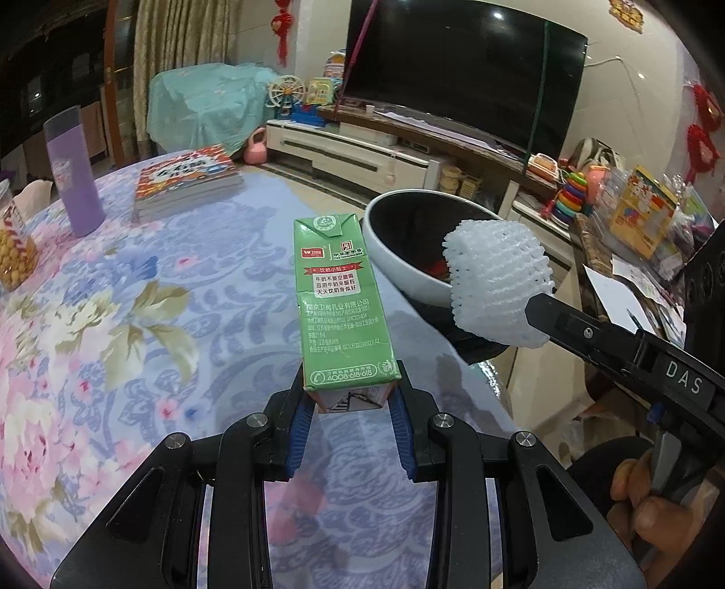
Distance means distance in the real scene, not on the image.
the point at <546, 354> distance from the point at <130, 367> ... 33 inches
green milk carton pixel ... <340, 308>
